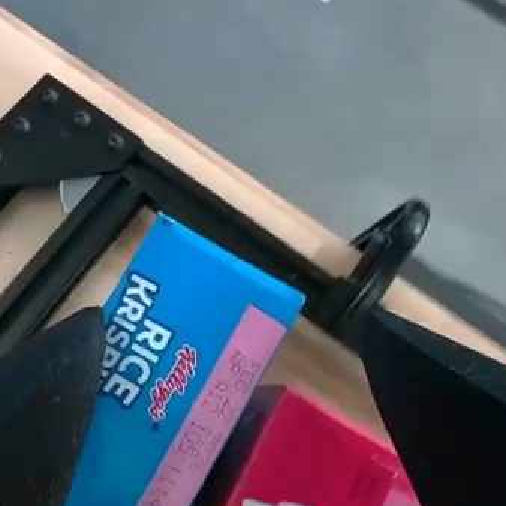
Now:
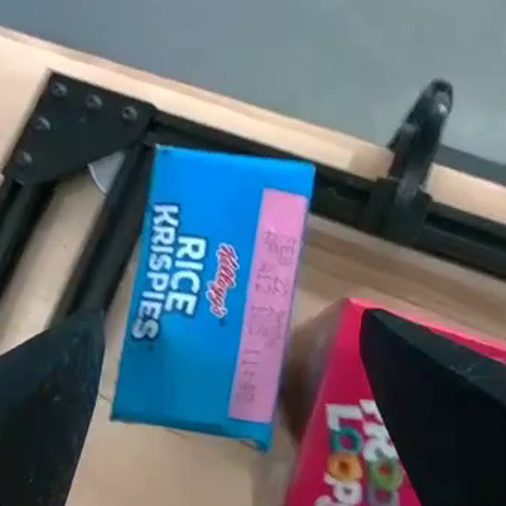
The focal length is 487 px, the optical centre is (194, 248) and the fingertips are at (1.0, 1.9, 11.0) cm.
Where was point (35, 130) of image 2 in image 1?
[13, 129]
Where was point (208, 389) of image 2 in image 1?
[116, 495]
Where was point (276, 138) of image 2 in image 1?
[248, 205]
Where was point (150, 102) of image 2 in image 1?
[138, 135]
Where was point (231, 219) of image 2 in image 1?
[204, 322]
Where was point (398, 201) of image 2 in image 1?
[355, 306]
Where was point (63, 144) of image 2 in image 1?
[39, 152]
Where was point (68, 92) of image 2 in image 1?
[58, 100]
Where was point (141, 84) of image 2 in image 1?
[132, 112]
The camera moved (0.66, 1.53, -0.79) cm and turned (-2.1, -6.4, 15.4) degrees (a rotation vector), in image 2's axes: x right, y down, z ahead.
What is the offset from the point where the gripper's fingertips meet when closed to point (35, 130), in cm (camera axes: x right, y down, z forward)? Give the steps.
In image 1: (13, 129)
Lens distortion: small
Corrected for the turn = (13, 129) rotated by (2.1, 6.4, -15.4) degrees = (45, 159)
Disparity in y = 159 - 130 = 29 px
Pixels from centre = 159 - 248 = -89 px
Depth = (focal length * move down - pixels from centre * move ahead) / disparity = (487 * 1.53 - (-89) * (-0.79)) / 29 = (745.11 - 70.31) / 29 = 674.8 / 29 = 23.3 cm
Right of the camera = (x - centre x) * depth / focal length = (35 - 194) * 23.3 / 487 = -7.6 cm
Down from the camera = (y - centre y) * depth / focal length = (130 - 248) * 23.3 / 487 = -5.6 cm
From the fingertips = (right, down, depth) - fingertips = (-7.6, -5.6, 23.3) - (1.0, 1.9, 11.0) = (-8.6, -7.5, 12.3) cm
Between the fingers? no
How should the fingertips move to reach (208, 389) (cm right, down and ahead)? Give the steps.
In image 1: (116, 495)
Lens distortion: small
Corrected for the turn = (116, 495) rotated by (2.1, 6.4, -15.4) degrees = (236, 477)
Disparity in y = 477 - 389 = 88 px
Pixels from centre = 477 - 248 = 229 px
Depth = (focal length * move down - pixels from centre * move ahead) / disparity = (487 * 1.53 - 229 * (-0.79)) / 88 = (745.11 - (-180.91)) / 88 = 926.02 / 88 = 10.5 cm
Right of the camera = (x - centre x) * depth / focal length = (208 - 194) * 10.5 / 487 = 0.3 cm
Down from the camera = (y - centre y) * depth / focal length = (389 - 248) * 10.5 / 487 = 3.0 cm
From the fingertips = (right, down, depth) - fingertips = (0.3, 3.0, 10.5) - (1.0, 1.9, 11.0) = (-0.7, 1.1, -0.5) cm
Between the fingers? yes
